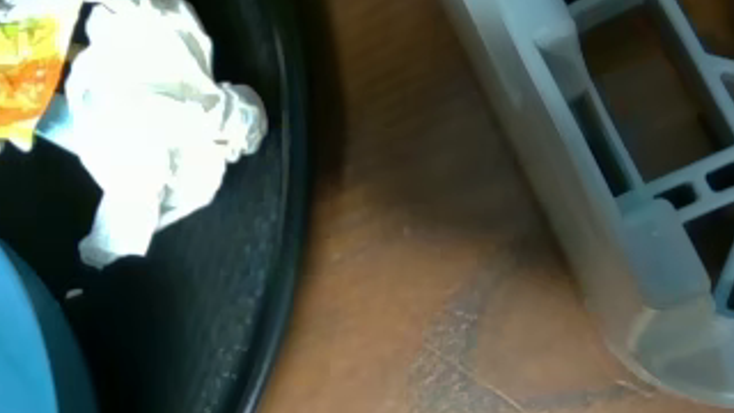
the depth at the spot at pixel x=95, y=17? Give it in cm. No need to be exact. 21 cm
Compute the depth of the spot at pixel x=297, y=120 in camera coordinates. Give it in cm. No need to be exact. 21 cm
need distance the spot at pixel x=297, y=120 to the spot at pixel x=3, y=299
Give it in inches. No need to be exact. 5 in
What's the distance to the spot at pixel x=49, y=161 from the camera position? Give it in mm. 254 mm
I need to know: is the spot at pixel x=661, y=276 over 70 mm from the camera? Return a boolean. true
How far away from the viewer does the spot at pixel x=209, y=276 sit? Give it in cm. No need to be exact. 23 cm
